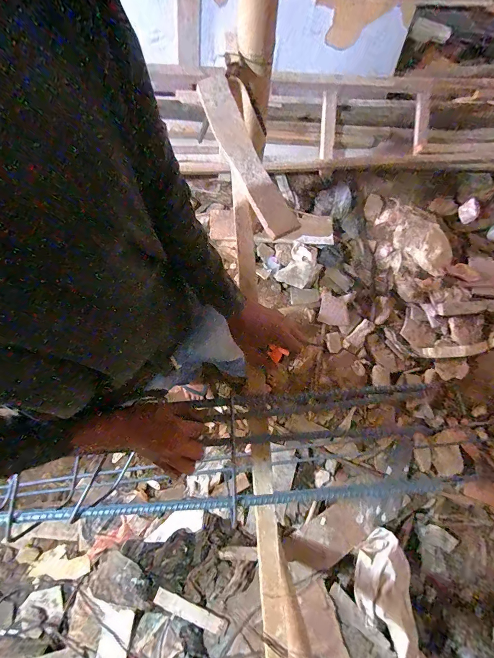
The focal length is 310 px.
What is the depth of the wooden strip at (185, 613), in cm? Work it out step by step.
Endpoints: (155, 595), (222, 629)
Real size ≈ 26.8 cm
Size in the image = √((222 - 155)² + (629 - 595)²) = 75 px
Depth = focal length × real size / size in the image = 310 × 26.8 / 75 = 110.8 cm
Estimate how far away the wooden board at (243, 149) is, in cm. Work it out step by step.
Endpoints: (204, 78), (285, 236)
Real size ≈ 35.0 cm
Size in the image = √((285 - 204)² + (236 - 78)²) = 178 px
Depth = focal length × real size / size in the image = 310 × 35.0 / 178 = 61.0 cm
